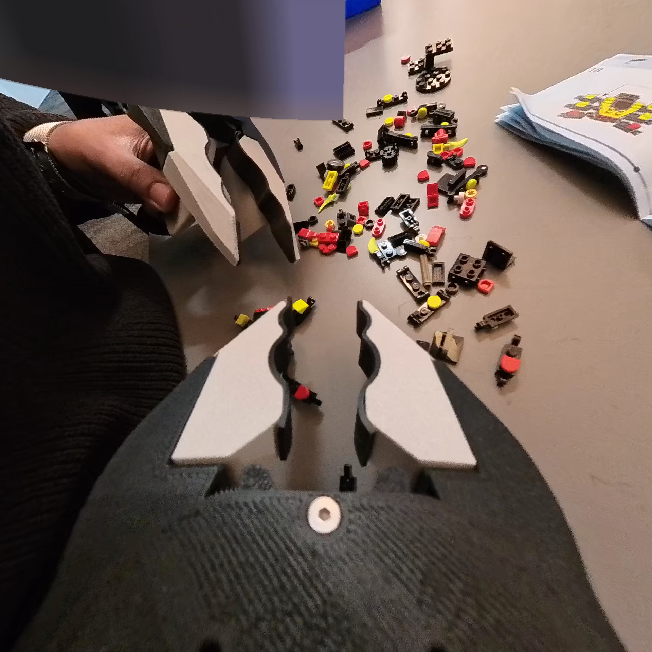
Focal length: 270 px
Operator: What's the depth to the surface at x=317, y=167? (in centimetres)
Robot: approximately 25.0 centimetres
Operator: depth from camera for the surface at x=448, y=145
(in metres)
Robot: approximately 0.219 metres
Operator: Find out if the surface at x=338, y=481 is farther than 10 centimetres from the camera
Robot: yes
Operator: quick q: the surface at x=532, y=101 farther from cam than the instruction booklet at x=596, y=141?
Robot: yes
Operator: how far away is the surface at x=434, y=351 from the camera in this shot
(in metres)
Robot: approximately 0.160 metres
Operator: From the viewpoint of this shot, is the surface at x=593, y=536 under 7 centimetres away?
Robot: no
